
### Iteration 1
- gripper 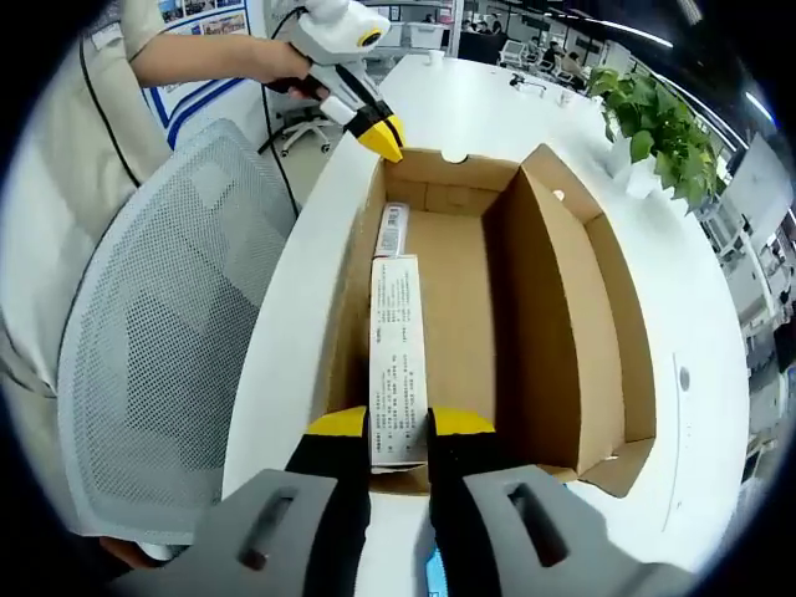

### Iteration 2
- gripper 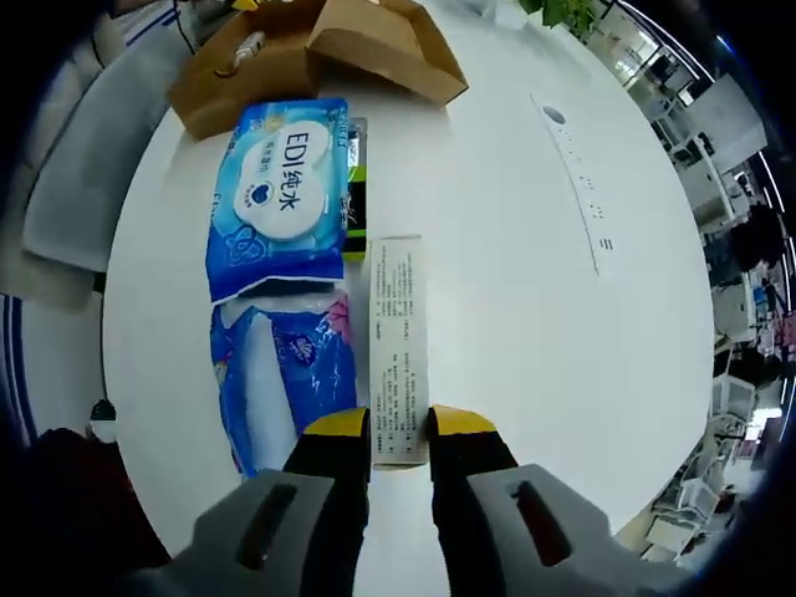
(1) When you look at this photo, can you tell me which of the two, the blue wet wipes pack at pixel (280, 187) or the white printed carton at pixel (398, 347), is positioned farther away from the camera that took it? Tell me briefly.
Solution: I'd go with the blue wet wipes pack.
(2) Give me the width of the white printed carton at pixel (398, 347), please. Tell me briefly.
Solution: Around 26 mm, I'd say.
